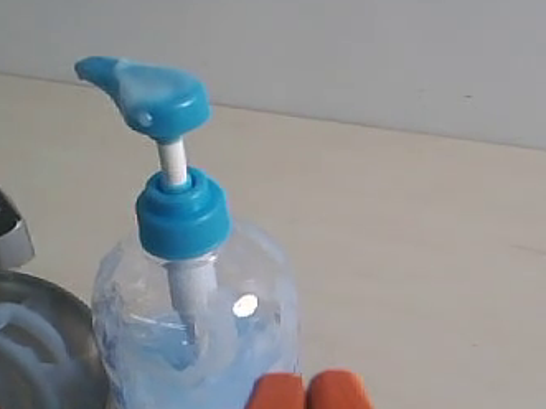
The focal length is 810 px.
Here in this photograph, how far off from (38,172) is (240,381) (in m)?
0.441

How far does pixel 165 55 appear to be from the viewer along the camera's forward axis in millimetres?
778

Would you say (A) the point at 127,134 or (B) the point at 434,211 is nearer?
(B) the point at 434,211

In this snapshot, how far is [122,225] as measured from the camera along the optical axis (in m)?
0.648

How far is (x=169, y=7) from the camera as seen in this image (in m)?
0.743

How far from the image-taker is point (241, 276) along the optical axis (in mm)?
325

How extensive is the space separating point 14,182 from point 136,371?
418 mm

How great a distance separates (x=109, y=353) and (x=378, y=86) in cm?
43.9

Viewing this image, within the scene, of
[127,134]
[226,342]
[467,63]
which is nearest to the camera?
[226,342]

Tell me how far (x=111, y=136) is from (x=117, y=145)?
0.021m

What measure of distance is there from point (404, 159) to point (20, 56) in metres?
0.418

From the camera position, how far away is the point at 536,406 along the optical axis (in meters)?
0.479

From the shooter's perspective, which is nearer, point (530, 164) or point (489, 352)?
point (489, 352)

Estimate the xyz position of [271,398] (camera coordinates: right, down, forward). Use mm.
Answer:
(0, 25, 105)

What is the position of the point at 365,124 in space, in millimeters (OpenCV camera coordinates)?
(85, -73, 741)

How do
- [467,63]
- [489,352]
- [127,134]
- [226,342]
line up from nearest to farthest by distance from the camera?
[226,342], [489,352], [467,63], [127,134]

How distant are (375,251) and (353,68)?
18.9cm

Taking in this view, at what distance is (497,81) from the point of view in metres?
0.667

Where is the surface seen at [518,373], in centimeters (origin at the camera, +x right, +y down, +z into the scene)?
(15.2, 10.5, 50.0)

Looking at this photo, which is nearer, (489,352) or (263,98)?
(489,352)

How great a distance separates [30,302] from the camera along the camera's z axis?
579 millimetres

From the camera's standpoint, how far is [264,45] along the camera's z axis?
2.396 feet

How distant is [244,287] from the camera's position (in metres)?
0.325
